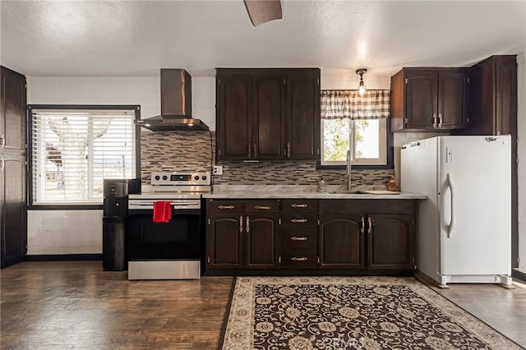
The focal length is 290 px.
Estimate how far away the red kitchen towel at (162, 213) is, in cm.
304.1
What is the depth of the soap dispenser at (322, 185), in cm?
361.1
